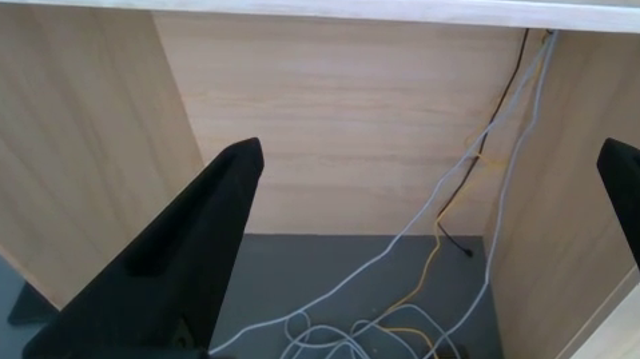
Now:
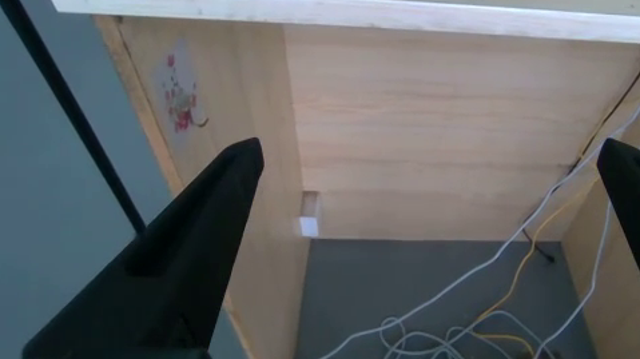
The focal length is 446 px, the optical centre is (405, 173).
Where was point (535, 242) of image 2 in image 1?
[455, 237]
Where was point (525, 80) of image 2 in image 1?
[406, 72]
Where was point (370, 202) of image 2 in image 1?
[281, 195]
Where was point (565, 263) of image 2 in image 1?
[483, 257]
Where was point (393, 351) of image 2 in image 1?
[294, 344]
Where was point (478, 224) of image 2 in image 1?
[395, 219]
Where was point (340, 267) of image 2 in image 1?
[255, 259]
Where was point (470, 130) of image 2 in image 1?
[363, 122]
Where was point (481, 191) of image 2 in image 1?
[389, 185]
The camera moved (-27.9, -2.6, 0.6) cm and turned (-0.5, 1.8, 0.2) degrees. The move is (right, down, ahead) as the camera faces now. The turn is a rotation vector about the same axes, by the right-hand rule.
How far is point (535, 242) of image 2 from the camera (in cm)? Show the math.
Match in image 1: (455, 237)
Lens distortion: small
With the camera's turn undone = (455, 237) rotated by (0.5, -1.8, -0.2) degrees = (441, 233)
Parallax in x = 441 − 535 = -94 px
Pixels from centre = 441 − 405 = 36 px
Depth = (focal length × move right − pixels from centre × move ahead) ÷ parallax = (446 × (-27.9) − 36 × 0.6) ÷ (-94) = (-12443.4 − 21.6) ÷ (-94) = -12465 ÷ (-94) = 132.6 cm
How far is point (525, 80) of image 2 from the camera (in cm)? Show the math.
Match in image 1: (406, 72)
Lens distortion: small
With the camera's turn undone = (406, 72) rotated by (0.5, -1.8, -0.2) degrees = (392, 68)
Parallax in x = 392 − 525 = -133 px
Pixels from centre = 392 − 405 = -13 px
Depth = (focal length × move right − pixels from centre × move ahead) ÷ parallax = (446 × (-27.9) − (-13) × 0.6) ÷ (-133) = (-12443.4 − (-7.8)) ÷ (-133) = -12435.6 ÷ (-133) = 93.5 cm
